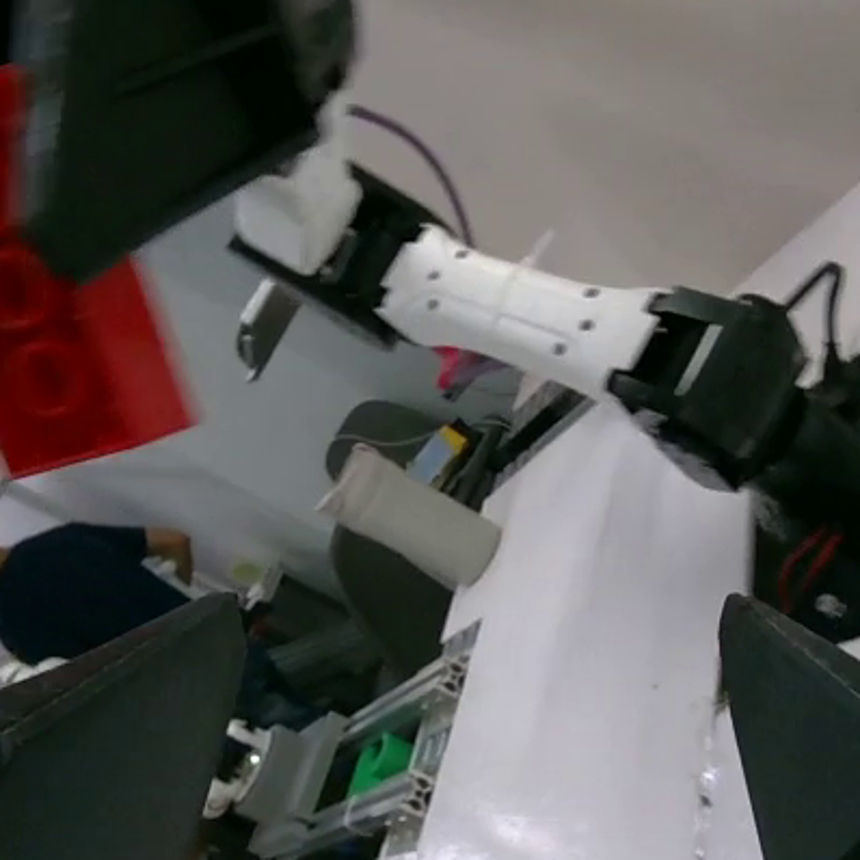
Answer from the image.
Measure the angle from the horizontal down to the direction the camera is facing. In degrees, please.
11°
